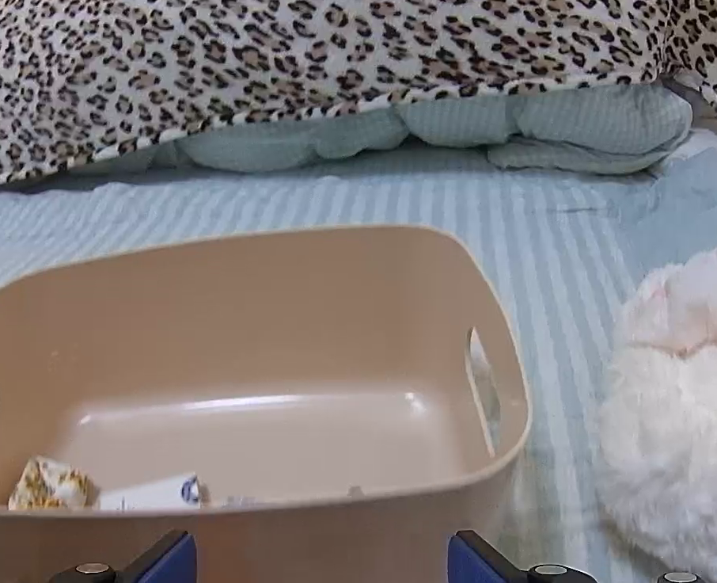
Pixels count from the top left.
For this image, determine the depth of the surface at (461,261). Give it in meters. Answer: Estimated at 0.311 m.
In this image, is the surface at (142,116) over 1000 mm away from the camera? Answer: No
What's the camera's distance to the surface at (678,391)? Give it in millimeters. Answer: 257 mm, roughly.
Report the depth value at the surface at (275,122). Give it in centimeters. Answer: 72.1 cm or so.
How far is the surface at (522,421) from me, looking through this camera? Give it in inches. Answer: The depth is 7.9 in.
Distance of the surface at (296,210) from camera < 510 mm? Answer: No
